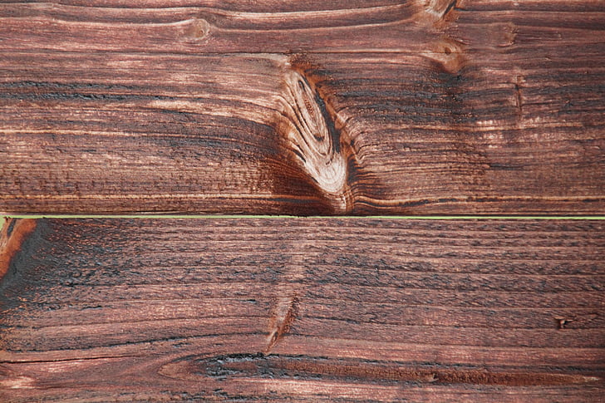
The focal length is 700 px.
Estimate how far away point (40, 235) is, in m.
0.369
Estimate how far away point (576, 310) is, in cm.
36.5
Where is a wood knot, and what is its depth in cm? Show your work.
Position in the image: (314, 140)
Edges: (286, 71), (344, 212)
Apparent span = sqrt((344 - 286)^2 + (212 - 71)^2) = 152 px
Actual span ≈ 8.0 cm
Distance = focal length * actual span / apparent span = 700 * 8.0 / 152 = 36.8 cm
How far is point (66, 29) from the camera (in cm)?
36.0
